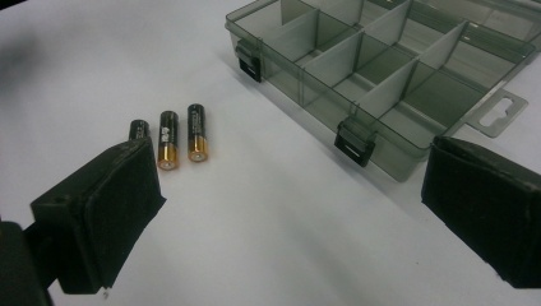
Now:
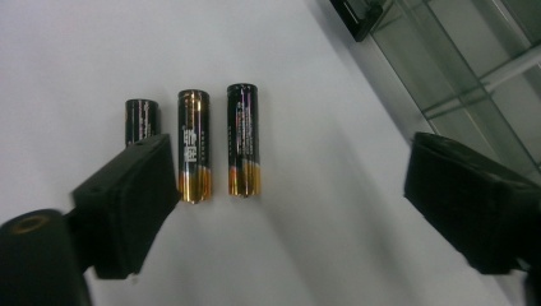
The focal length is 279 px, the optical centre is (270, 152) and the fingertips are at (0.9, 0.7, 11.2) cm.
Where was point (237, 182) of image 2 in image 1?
[191, 146]
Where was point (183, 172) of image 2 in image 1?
[160, 147]
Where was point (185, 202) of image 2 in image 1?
[162, 161]
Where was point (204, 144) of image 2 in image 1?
[174, 134]
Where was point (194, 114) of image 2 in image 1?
[168, 120]
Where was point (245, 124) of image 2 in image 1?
[197, 120]
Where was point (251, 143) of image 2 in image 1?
[200, 128]
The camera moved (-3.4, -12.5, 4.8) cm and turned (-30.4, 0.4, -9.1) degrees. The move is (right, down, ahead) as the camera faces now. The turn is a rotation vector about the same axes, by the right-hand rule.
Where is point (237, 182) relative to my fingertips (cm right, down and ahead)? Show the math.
Same point in image 1: (191, 146)
Lens distortion: small
Without the rotation = (191, 146) rotated by (30.4, -0.4, 9.1) degrees = (189, -36)
Disparity in y = -36 - 182 = -218 px
Pixels from centre = -36 - 152 = -188 px
Depth = (focal length * move down - pixels from centre * move ahead) / disparity = (279 * (-12.5) - (-188) * 4.8) / (-218) = (-3487.5 - (-902.4)) / (-218) = -2585.1 / (-218) = 11.9 cm
Right of the camera = (x - centre x) * depth / focal length = (237 - 270) * 11.9 / 279 = -1.4 cm
Down from the camera = (y - centre y) * depth / focal length = (182 - 152) * 11.9 / 279 = 1.3 cm
Offset = (right, down, depth) - fingertips = (-1.4, 1.3, 11.9) - (0.9, 0.7, 11.2) = (-2.3, 0.6, 0.7) cm
Between the fingers? maybe
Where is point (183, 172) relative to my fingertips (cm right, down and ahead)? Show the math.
Same point in image 1: (160, 147)
Lens distortion: small
Without the rotation = (160, 147) rotated by (30.4, -0.4, 9.1) degrees = (152, -41)
Disparity in y = -41 - 172 = -213 px
Pixels from centre = -41 - 152 = -193 px
Depth = (focal length * move down - pixels from centre * move ahead) / disparity = (279 * (-12.5) - (-193) * 4.8) / (-213) = (-3487.5 - (-926.4)) / (-213) = -2561.1 / (-213) = 12.0 cm
Right of the camera = (x - centre x) * depth / focal length = (183 - 270) * 12.0 / 279 = -3.7 cm
Down from the camera = (y - centre y) * depth / focal length = (172 - 152) * 12.0 / 279 = 0.9 cm
Offset = (right, down, depth) - fingertips = (-3.7, 0.9, 12.0) - (0.9, 0.7, 11.2) = (-4.6, 0.2, 0.8) cm
Between the fingers? maybe
